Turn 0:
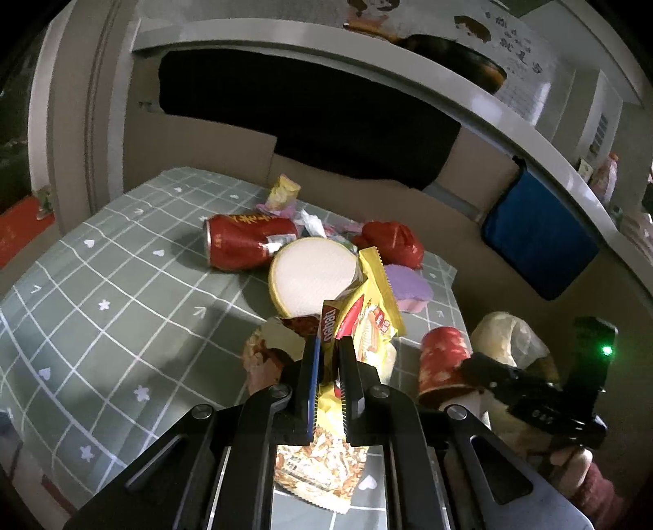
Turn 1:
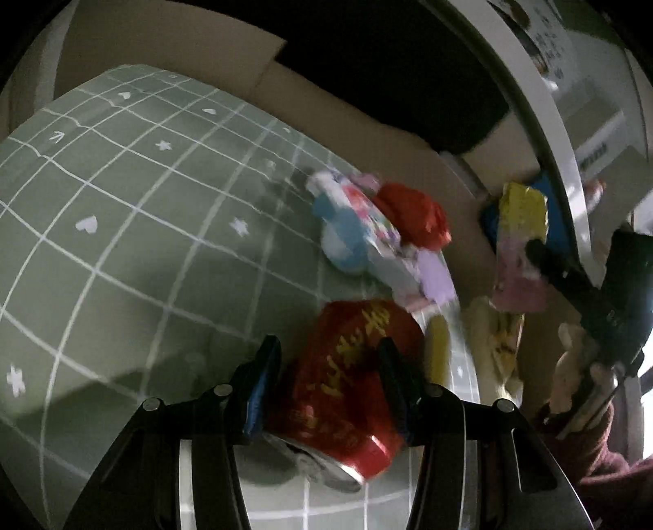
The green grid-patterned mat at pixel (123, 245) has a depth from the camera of 10.4 centimeters.
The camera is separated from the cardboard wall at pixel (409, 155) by 34.9 centimeters.
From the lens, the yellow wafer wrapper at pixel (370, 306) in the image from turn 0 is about 15.5 centimeters away.
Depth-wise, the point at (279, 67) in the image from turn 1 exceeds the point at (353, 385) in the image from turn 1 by 14.7 centimeters.
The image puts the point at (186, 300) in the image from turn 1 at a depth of 11.8 centimeters.
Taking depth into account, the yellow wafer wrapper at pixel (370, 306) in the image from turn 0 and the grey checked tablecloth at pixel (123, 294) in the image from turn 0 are 23.3 centimeters apart.
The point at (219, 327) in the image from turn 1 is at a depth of 12.3 centimeters.
